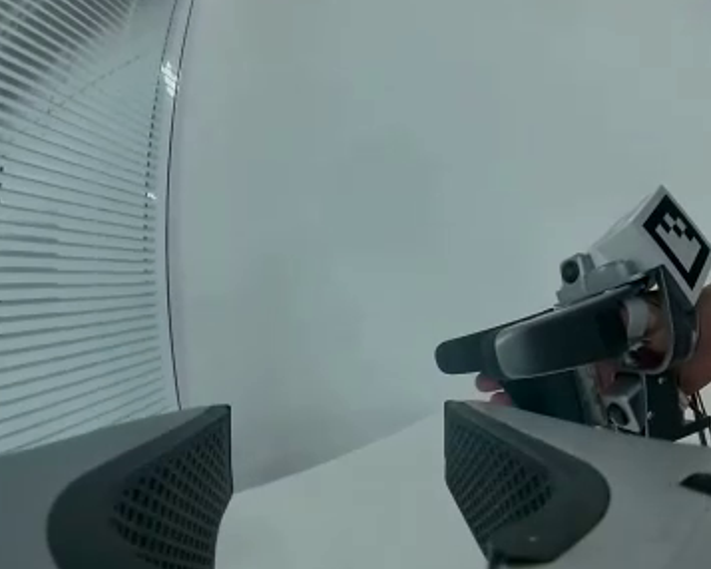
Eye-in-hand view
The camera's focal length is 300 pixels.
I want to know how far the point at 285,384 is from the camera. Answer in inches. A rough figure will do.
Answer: 27 inches
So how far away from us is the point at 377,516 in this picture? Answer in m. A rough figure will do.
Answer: 0.39 meters
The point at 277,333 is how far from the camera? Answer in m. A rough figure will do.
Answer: 0.68 meters
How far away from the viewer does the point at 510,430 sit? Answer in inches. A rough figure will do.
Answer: 3 inches
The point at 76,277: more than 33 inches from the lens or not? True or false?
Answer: false
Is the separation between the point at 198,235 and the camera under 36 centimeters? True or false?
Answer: false
